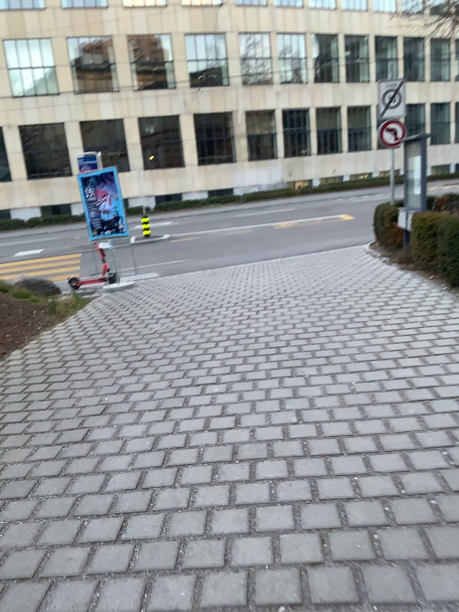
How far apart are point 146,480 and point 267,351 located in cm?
215

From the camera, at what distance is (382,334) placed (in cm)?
466

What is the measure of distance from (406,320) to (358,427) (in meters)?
2.25

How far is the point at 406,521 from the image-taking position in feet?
7.12

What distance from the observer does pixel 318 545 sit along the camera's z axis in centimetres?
208

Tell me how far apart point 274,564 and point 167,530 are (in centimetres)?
53

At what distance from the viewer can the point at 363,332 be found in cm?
481

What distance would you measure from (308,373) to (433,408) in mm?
1091

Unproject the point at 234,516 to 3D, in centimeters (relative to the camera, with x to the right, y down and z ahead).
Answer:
(3, 99, 232)

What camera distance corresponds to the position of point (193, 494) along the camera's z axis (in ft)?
8.28

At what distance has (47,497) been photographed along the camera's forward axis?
2.66 m

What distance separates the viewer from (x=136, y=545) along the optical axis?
7.23 ft

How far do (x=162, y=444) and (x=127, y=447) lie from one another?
0.22m

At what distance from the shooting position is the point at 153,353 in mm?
4930

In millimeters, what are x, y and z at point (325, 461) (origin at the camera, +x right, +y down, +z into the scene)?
(511, 857, 2691)

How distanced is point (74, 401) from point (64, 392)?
0.29 meters

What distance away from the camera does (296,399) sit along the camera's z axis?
140 inches

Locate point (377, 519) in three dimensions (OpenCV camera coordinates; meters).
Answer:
(0.64, 0.95, 2.20)

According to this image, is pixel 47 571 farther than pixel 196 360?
No
